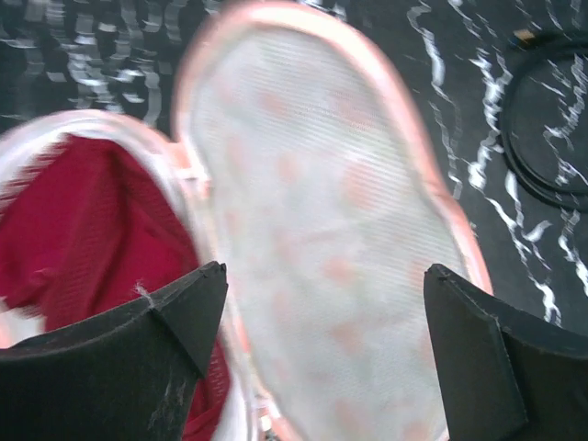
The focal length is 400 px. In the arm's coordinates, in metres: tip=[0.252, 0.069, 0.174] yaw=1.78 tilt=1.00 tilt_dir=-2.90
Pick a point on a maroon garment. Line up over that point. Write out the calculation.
Maroon garment: at (86, 238)
Where the gripper would land: (341, 274)
Gap right in the picture ≈ -0.167 m
Gap up in the picture ≈ 0.024 m
Picture right, in the arm's axes = (cos(yaw), sin(yaw)) = (cos(1.78), sin(1.78)) = (-0.208, 0.978)
Picture up, in the arm's axes = (-sin(yaw), cos(yaw)) = (-0.978, -0.208)
Move = gap right * picture right + gap up * picture up = -0.167 * (-0.208, 0.978) + 0.024 * (-0.978, -0.208) = (0.011, -0.168) m
Goal = tip + move = (0.252, 0.069) + (0.011, -0.168) = (0.263, -0.099) m
Length of the move = sqrt(0.011^2 + (-0.168)^2) = 0.168 m
Lined up to begin with (within 0.02 m)? 0.168 >= 0.02, so no
